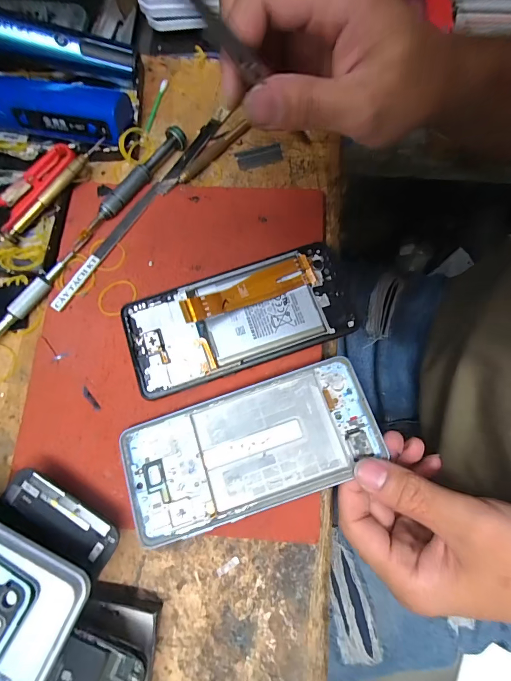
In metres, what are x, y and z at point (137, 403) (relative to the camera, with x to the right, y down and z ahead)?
(-0.081, 0.044, 0.242)

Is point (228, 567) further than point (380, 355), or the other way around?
point (380, 355)

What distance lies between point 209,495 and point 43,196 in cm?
24.9

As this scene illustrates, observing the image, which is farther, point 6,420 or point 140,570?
point 6,420

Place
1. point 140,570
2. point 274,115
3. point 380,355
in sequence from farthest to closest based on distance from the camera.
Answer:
1. point 380,355
2. point 140,570
3. point 274,115

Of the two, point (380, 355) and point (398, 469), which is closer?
point (398, 469)

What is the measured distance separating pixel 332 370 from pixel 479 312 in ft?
0.557

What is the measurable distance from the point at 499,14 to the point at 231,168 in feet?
1.408

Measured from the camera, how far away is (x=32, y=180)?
0.270 m

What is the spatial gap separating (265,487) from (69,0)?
0.652m

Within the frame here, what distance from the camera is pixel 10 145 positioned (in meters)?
0.297

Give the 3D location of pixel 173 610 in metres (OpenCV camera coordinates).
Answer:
(-0.050, 0.164, 0.214)

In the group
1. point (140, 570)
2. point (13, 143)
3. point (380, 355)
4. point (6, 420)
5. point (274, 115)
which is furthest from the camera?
point (380, 355)

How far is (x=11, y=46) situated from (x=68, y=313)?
21.4 cm

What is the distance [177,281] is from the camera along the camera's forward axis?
0.266 m

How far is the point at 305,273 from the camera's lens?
255 mm

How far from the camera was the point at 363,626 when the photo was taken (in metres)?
0.302

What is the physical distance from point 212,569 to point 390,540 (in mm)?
109

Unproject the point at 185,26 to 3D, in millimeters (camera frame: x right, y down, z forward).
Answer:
(-64, -285, 321)

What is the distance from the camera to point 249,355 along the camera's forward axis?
243 mm

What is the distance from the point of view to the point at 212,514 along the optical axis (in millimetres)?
215

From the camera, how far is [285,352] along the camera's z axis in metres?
0.245

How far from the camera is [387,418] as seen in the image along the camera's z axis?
0.401 m
